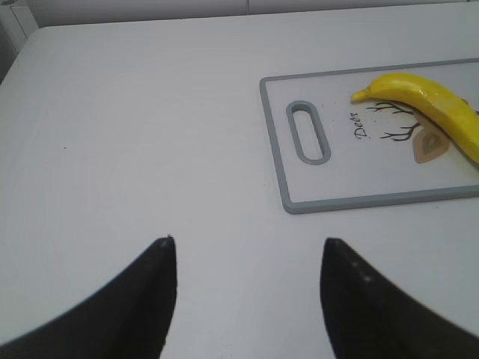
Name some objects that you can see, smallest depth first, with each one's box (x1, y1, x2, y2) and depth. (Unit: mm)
- white cutting board: [260, 59, 479, 213], 418 mm
- yellow banana: [352, 73, 479, 163], 429 mm

